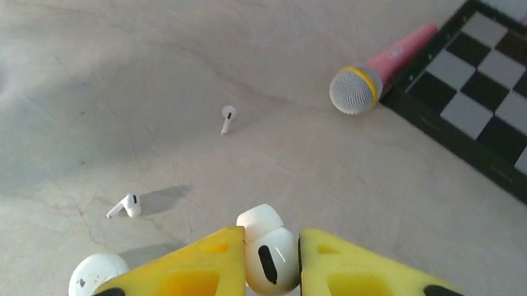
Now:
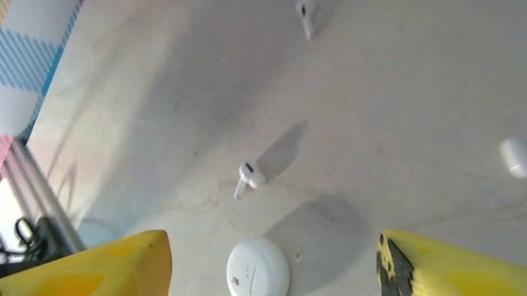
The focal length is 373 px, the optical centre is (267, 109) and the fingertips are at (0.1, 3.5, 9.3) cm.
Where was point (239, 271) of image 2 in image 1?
[89, 276]
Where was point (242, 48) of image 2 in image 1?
[168, 107]
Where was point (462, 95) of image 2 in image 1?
[293, 220]
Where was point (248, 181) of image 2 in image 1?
[127, 208]
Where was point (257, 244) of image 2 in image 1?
[115, 259]
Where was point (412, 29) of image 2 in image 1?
[284, 168]
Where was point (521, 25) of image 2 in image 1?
[336, 199]
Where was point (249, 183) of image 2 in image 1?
[127, 210]
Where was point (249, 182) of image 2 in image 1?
[127, 210]
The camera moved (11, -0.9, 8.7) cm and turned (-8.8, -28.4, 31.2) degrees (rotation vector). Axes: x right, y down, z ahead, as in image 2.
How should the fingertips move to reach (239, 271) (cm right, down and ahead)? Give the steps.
Same point in image 1: (89, 276)
Lens distortion: small
Corrected for the turn = (89, 276) rotated by (8.8, 28.4, -31.2) degrees = (366, 220)
Parallax in x = 366 - 239 = 127 px
Pixels from centre = 366 - 267 = 99 px
Depth = (focal length · move right - pixels from centre · move ahead) / parallax = (373 · 11 - 99 · 8.7) / 127 = (4103 - 861.3) / 127 = 3241.7 / 127 = 25.5 cm
Right of the camera = (x - centre x) · depth / focal length = (239 - 267) · 25.5 / 373 = -1.9 cm
Down from the camera = (y - centre y) · depth / focal length = (271 - 109) · 25.5 / 373 = 11.1 cm
From the fingertips = (right, down, depth) - fingertips = (-1.9, 11.1, 25.5) - (0.1, 3.5, 9.3) = (-2.0, 7.6, 16.2) cm
Between the fingers? no
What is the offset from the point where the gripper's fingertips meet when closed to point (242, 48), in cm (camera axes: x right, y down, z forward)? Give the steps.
Same point in image 1: (168, 107)
Lens distortion: small
Corrected for the turn = (168, 107) rotated by (8.8, 28.4, -31.2) degrees = (345, 53)
Parallax in x = 345 - 242 = 103 px
Pixels from centre = 345 - 267 = 78 px
Depth = (focal length · move right - pixels from centre · move ahead) / parallax = (373 · 11 - 78 · 8.7) / 103 = (4103 - 678.6) / 103 = 3424.4 / 103 = 33.2 cm
Right of the camera = (x - centre x) · depth / focal length = (242 - 267) · 33.2 / 373 = -2.2 cm
Down from the camera = (y - centre y) · depth / focal length = (48 - 109) · 33.2 / 373 = -5.4 cm
From the fingertips = (right, down, depth) - fingertips = (-2.2, -5.4, 33.2) - (0.1, 3.5, 9.3) = (-2.3, -8.9, 23.9) cm
Between the fingers? no
